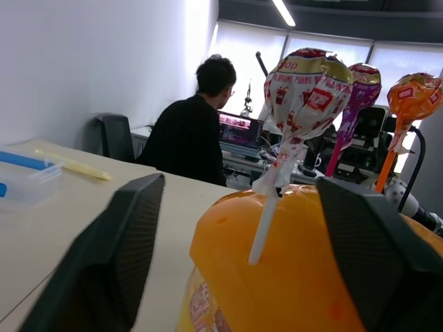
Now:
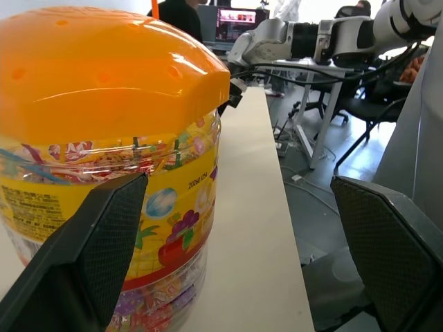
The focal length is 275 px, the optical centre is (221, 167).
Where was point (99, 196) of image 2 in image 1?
on the gripper
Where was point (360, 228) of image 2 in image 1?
on the gripper
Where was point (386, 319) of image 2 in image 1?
on the gripper
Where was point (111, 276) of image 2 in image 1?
on the gripper
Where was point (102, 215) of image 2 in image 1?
on the gripper
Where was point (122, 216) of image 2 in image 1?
on the gripper
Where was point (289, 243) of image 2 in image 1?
out of view
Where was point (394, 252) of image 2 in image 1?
on the gripper
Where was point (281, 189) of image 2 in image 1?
out of view
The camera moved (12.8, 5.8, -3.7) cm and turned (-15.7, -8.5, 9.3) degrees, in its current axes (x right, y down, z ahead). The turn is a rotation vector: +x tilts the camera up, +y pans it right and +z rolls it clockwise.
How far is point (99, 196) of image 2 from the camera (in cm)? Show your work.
In image 1: it moves with the camera, so can't triangulate
Estimated depth ≈ 7.3 cm
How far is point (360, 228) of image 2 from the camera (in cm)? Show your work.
In image 1: it moves with the camera, so can't triangulate
Estimated depth ≈ 8.3 cm
